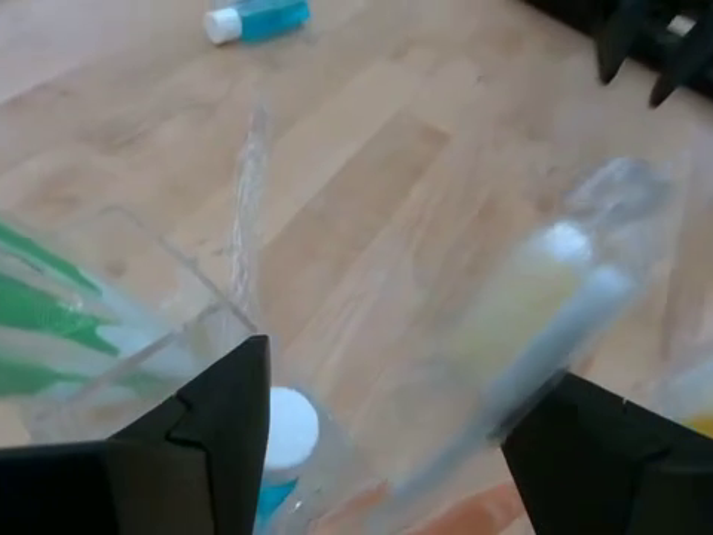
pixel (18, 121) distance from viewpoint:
29.0 centimeters.
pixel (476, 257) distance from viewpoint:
31.8 centimeters.
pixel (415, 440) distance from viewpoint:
24.0 centimeters.
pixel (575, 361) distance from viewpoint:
28.9 centimeters.
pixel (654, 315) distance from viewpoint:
32.7 centimeters.
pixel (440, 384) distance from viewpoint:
26.0 centimeters.
